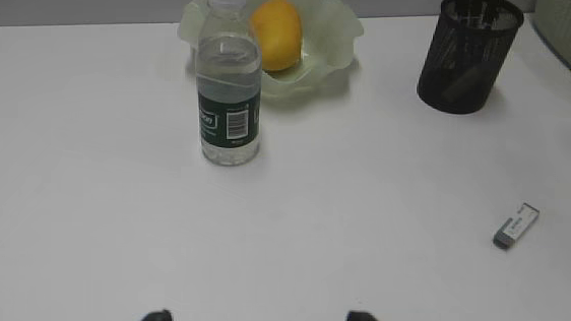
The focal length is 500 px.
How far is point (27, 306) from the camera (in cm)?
38.9
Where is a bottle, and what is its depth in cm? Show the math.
Position in the image: (229, 54)
Opposite edges: (196, 76), (260, 76)
Apparent span = 260 − 196 = 64 px
True span ≈ 5.6 cm
Depth = focal length × true span ÷ apparent span = 500 × 5.6 ÷ 64 = 43.8 cm
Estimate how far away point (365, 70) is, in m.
0.613
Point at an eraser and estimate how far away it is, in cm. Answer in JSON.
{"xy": [520, 221], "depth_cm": 44.2}
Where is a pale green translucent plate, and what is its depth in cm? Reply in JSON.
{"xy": [332, 27], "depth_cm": 61.5}
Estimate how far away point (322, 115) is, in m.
0.553
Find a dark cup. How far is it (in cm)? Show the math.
Position in the image: (477, 27)
Opposite edges: (432, 42), (500, 64)
Apparent span = √((500 − 432)² + (64 − 42)²) = 71 px
True span ≈ 7.2 cm
Depth = focal length × true span ÷ apparent span = 500 × 7.2 ÷ 71 = 50.7 cm
